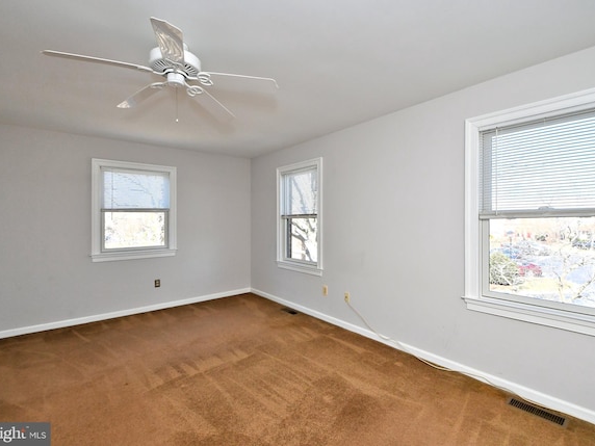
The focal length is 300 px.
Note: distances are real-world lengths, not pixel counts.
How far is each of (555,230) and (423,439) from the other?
1.69m

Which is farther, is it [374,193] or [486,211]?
[374,193]

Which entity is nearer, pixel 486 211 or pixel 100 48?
pixel 100 48

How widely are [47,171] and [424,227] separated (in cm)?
436

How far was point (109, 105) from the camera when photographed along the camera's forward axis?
2919 millimetres

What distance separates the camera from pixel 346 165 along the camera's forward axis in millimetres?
3528

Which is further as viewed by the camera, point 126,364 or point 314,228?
point 314,228

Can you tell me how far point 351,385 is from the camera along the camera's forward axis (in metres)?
2.38

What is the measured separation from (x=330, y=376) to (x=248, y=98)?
255 centimetres

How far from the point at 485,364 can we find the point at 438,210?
132cm

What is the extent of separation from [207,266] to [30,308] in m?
2.13

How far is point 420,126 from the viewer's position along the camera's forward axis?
2.77m

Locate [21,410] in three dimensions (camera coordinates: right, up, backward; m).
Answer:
(-1.93, -1.31, -2.18)

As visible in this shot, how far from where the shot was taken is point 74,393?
2.37 meters

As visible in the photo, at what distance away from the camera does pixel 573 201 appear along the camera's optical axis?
1946 mm

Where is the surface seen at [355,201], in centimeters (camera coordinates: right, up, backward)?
(68, 25, -343)

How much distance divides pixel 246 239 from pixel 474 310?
3.80m

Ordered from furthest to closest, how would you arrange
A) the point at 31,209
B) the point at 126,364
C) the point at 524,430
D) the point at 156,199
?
the point at 156,199, the point at 31,209, the point at 126,364, the point at 524,430

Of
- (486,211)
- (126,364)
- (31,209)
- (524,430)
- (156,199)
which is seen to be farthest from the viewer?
(156,199)

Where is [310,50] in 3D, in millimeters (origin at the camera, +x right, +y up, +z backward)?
(90, 1131, -1943)

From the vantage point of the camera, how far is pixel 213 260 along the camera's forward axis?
499 centimetres

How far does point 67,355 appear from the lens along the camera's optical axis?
3.03 metres

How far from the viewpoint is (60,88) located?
2.56m
